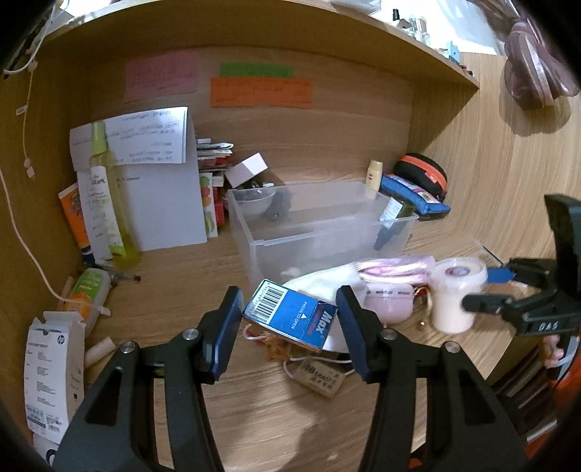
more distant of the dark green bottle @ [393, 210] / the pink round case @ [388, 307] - The dark green bottle
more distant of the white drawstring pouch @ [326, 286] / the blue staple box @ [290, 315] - The white drawstring pouch
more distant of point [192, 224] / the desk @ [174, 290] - Point [192, 224]
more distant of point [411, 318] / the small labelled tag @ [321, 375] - Point [411, 318]
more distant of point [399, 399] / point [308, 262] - Point [308, 262]
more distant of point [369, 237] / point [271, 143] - Point [271, 143]
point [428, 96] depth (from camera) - 42.5cm
